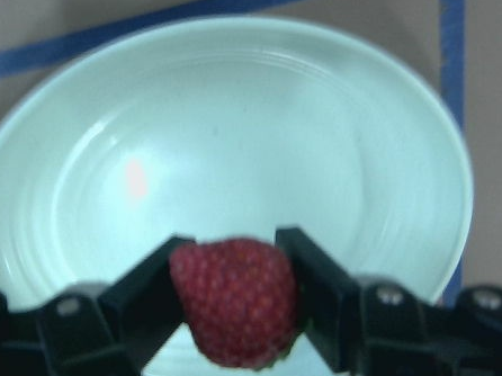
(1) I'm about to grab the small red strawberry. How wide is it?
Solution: 1.1 inches
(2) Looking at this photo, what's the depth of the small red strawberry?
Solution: 4.7 inches
